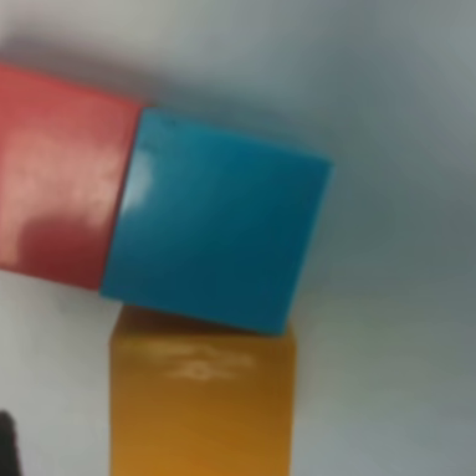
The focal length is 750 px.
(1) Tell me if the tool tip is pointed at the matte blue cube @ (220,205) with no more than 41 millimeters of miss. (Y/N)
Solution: Y
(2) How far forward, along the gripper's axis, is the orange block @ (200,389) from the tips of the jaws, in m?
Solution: Close to 0.040 meters.
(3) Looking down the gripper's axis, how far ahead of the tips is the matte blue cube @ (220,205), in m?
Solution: The matte blue cube @ (220,205) is 0.045 meters ahead.
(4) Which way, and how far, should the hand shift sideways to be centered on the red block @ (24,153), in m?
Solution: From here, 0.047 meters to the left.
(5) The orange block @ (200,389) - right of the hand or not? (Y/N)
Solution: N
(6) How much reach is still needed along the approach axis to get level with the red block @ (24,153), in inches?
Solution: I'd say 1.8 inches.
